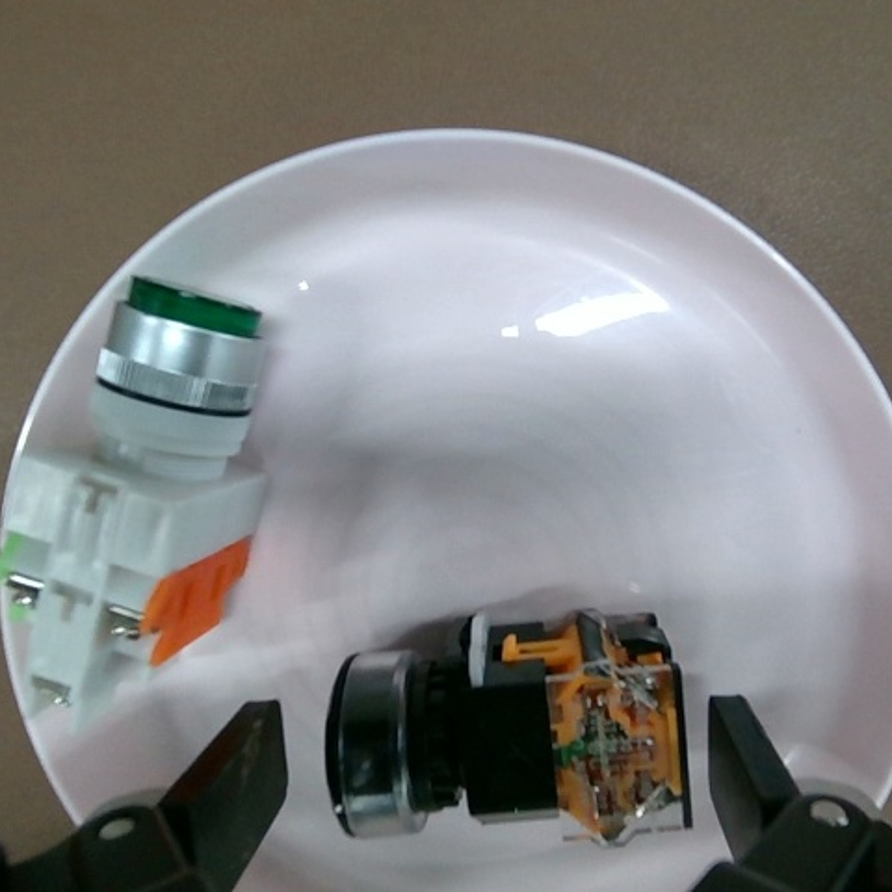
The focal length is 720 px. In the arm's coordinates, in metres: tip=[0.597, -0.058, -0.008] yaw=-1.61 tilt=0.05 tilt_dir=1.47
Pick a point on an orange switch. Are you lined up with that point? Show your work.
Orange switch: pixel (521, 734)
Where the gripper would land: (495, 710)
Error right in the image ≈ 0.009 m
Error up in the image ≈ 0.009 m (measured parallel to the ground, though from here the point appears below the landing spot)
Image right, in the arm's axes = (cos(yaw), sin(yaw)) = (cos(-1.61), sin(-1.61)) = (-0.039, -0.999)
Image up, in the arm's axes = (-sin(yaw), cos(yaw)) = (0.999, -0.039)
Move = error right * image right + error up * image up = 0.009 * (-0.039, -0.999) + 0.009 * (0.999, -0.039) = (0.009, -0.009) m
New position = tip + move = (0.597, -0.058) + (0.009, -0.009) = (0.606, -0.067) m
Distance to move = sqrt(0.009^2 + (-0.009)^2) = 0.013 m
Lined up (within 0.02 m)? 0.013 < 0.02, so yes
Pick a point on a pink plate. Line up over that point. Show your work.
Pink plate: pixel (818, 354)
Where the gripper would land: (495, 710)
Error right in the image ≈ 0.066 m
Error up in the image ≈ 0.080 m
Image right, in the arm's axes = (cos(yaw), sin(yaw)) = (cos(-1.61), sin(-1.61)) = (-0.039, -0.999)
Image up, in the arm's axes = (-sin(yaw), cos(yaw)) = (0.999, -0.039)
Move = error right * image right + error up * image up = 0.066 * (-0.039, -0.999) + 0.080 * (0.999, -0.039) = (0.077, -0.069) m
New position = tip + move = (0.597, -0.058) + (0.077, -0.069) = (0.674, -0.127) m
Distance to move = sqrt(0.077^2 + (-0.069)^2) = 0.103 m
Already lined up (within 0.02 m)? 0.103 >= 0.02, so no
